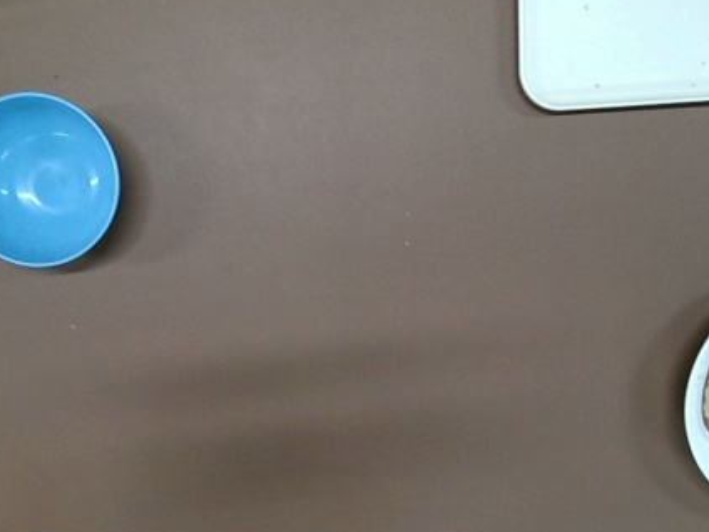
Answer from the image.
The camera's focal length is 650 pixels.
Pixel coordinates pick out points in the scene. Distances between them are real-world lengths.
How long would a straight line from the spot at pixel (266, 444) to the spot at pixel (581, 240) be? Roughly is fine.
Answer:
The direct distance between the spot at pixel (266, 444) and the spot at pixel (581, 240) works out to 0.33 metres.
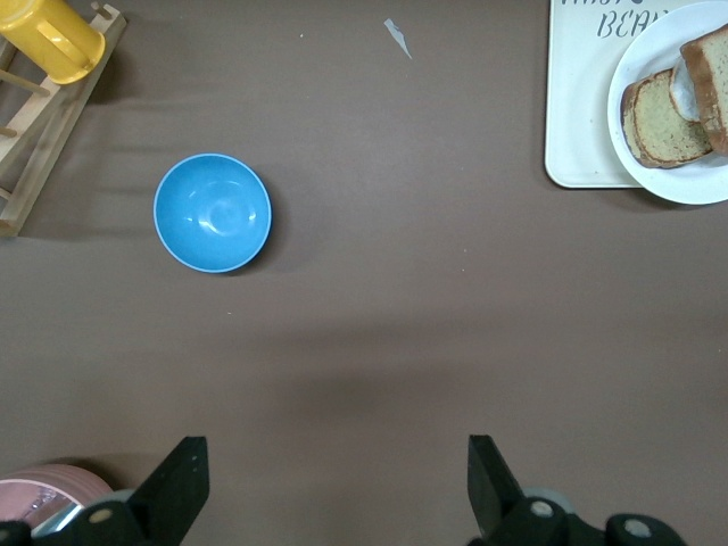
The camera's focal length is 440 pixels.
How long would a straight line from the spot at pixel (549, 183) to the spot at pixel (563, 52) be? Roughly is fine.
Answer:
The direct distance between the spot at pixel (549, 183) and the spot at pixel (563, 52) works out to 0.16 metres.
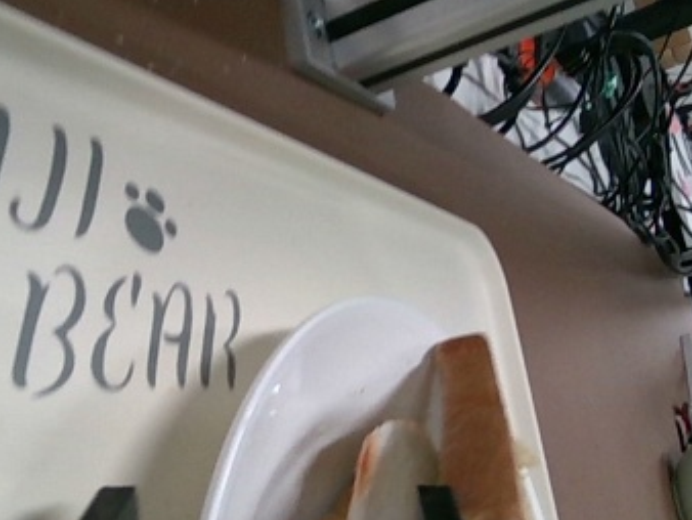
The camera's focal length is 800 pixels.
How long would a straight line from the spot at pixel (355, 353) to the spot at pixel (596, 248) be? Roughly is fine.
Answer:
The direct distance between the spot at pixel (355, 353) and the spot at pixel (596, 248) works out to 0.60 metres.
